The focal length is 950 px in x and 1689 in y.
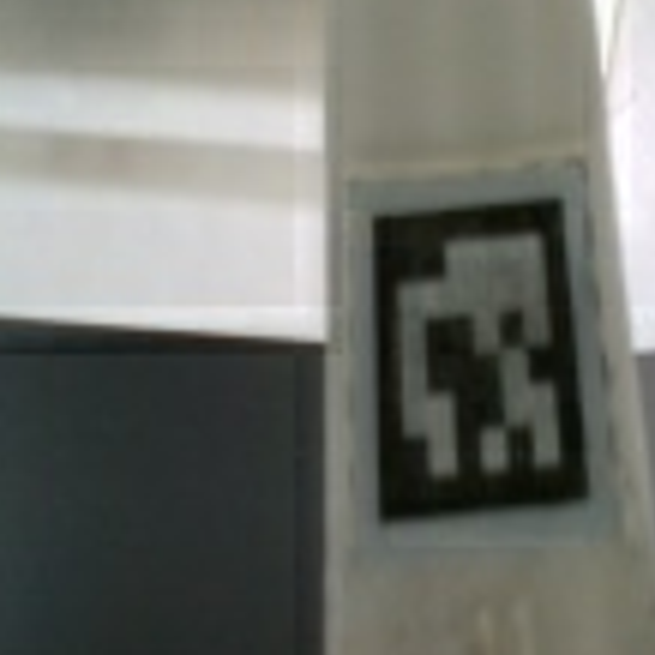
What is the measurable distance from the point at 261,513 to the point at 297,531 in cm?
1.0

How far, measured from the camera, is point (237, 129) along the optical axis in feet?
0.52

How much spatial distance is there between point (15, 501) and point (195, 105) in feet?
0.43

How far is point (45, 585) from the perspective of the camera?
0.926 feet

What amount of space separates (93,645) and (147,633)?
0.02 meters

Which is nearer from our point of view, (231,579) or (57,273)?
(57,273)

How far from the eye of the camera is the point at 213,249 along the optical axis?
0.17 m

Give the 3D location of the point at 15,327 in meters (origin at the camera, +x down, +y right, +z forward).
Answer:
(0.000, -0.072, 0.232)

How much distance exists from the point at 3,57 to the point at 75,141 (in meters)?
0.01

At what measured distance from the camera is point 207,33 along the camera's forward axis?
16.1 cm

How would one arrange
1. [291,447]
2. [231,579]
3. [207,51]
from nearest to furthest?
1. [207,51]
2. [291,447]
3. [231,579]

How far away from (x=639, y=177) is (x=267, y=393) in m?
0.11

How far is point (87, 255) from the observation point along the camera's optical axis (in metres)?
0.17

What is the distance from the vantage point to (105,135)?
16.1 centimetres

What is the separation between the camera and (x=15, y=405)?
0.804 ft

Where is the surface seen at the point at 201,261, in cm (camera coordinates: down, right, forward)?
(-0.6, -2.2, 16.9)

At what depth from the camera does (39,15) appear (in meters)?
0.16

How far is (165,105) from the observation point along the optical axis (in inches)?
6.24

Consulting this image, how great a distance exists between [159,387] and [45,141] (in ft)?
0.26

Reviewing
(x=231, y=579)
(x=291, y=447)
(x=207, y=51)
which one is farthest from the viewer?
(x=231, y=579)

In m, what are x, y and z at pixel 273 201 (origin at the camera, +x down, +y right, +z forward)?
(-0.012, -0.009, 0.162)

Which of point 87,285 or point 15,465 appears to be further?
point 15,465
